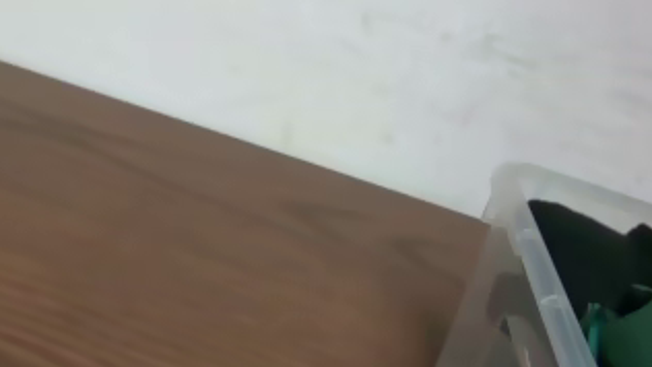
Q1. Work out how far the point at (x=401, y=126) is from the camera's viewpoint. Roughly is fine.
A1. I'd estimate 604 millimetres.

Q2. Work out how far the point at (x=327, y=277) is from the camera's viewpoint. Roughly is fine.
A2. I'd estimate 462 millimetres.

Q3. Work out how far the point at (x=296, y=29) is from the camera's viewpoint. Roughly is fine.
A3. I'd estimate 580 millimetres.

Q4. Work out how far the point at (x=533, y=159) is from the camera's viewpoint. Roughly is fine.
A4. I'd estimate 602 millimetres.

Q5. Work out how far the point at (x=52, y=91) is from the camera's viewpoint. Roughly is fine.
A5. I'd estimate 588 millimetres.

